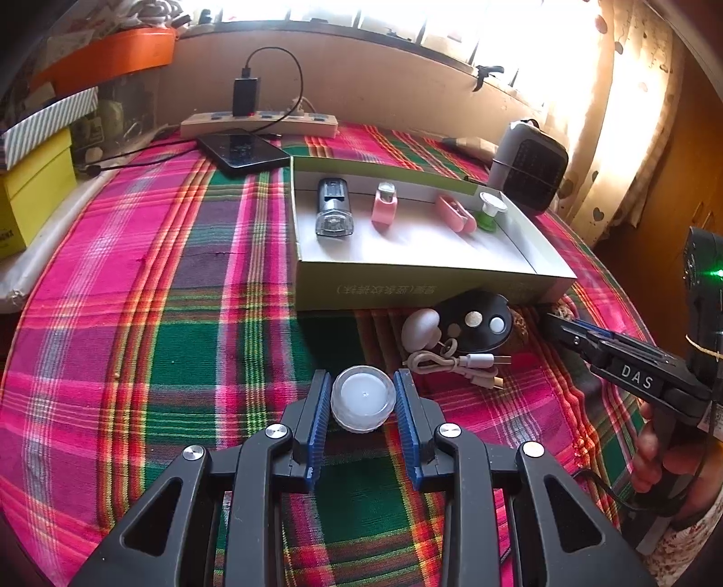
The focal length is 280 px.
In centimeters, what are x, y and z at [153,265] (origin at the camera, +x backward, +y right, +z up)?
(-14.8, -14.0, 2.8)

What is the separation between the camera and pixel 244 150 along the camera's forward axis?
26.8 cm

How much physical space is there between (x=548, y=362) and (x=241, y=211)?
26.9cm

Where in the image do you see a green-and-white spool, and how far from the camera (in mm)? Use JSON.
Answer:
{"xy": [490, 212], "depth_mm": 260}

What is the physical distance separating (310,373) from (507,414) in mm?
114

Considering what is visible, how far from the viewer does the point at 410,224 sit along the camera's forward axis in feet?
0.78

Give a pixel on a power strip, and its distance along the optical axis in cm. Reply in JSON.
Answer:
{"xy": [258, 121], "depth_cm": 32.9}

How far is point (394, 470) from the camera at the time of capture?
0.11 metres

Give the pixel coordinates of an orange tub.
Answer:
(106, 57)

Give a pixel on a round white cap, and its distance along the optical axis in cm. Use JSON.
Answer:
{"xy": [363, 398], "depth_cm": 11.3}

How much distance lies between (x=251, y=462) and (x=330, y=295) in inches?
3.84

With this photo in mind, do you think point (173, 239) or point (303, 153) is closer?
point (173, 239)

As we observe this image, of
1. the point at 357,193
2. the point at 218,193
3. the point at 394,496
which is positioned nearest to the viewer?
the point at 394,496

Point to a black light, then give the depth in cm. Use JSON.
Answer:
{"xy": [333, 212], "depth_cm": 18.5}

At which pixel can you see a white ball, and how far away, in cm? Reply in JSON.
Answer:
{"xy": [420, 328], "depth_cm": 13.7}

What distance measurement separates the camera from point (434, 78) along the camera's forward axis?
0.45 m

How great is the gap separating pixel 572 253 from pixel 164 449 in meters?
0.50

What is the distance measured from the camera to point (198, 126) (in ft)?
1.00

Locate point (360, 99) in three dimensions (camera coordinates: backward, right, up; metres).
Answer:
(-0.466, -0.002, 0.437)

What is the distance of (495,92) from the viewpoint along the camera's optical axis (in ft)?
1.55

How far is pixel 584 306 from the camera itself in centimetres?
23.9

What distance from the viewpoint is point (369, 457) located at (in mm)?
111

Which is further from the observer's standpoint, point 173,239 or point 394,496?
point 173,239
